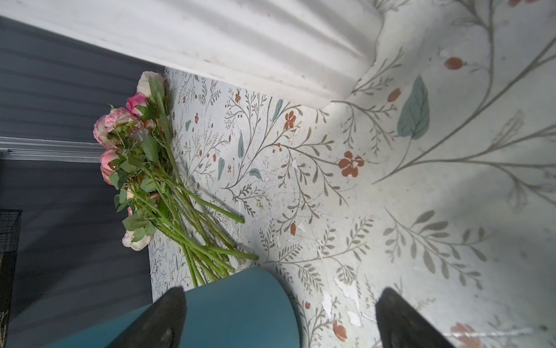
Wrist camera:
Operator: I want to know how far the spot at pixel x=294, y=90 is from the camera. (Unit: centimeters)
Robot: Around 14.2 cm
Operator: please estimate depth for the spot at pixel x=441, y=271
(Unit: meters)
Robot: Around 0.118 m
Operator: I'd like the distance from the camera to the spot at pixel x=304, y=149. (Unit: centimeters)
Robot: Around 19.6 cm
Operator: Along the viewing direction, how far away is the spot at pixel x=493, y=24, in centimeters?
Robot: Around 10.2 cm
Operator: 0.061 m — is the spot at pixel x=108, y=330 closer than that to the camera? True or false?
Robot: False
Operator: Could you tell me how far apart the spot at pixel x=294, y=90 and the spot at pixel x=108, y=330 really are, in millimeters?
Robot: Around 186 mm
